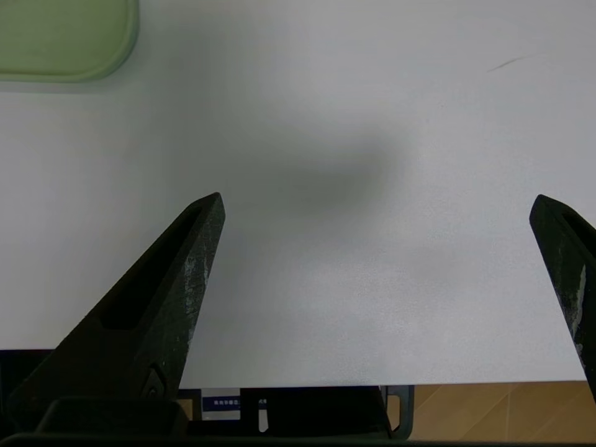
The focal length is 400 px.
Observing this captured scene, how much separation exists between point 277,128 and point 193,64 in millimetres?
55

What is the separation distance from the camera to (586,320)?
82mm

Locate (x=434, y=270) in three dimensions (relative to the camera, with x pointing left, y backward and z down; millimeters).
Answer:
(-80, -229, 27)

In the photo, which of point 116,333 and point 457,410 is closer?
point 116,333

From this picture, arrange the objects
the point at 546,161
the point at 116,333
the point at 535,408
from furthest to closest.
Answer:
the point at 535,408, the point at 546,161, the point at 116,333

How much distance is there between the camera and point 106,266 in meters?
0.236

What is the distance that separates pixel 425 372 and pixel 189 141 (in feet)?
0.628

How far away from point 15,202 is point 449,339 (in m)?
0.256

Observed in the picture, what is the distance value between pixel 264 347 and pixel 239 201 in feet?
0.282

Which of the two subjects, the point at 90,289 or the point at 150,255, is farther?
the point at 90,289

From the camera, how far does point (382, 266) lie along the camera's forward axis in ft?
0.753

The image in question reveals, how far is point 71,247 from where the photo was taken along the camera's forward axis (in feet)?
0.772

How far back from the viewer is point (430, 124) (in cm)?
22.0

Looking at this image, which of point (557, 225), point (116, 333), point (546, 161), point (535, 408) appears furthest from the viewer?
point (535, 408)

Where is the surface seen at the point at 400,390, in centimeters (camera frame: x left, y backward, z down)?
(-8.6, -32.9, 14.0)

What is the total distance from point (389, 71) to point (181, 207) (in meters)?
0.137

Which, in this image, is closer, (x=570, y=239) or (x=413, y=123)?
(x=570, y=239)

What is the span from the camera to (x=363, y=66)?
0.219 meters

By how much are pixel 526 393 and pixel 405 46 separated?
1.173 m

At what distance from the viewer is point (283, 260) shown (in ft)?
0.760

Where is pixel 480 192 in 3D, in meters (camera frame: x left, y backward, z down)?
(-0.105, -0.223, -0.018)

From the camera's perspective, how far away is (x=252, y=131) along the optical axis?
0.225m

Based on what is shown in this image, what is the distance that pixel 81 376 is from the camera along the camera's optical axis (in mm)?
66
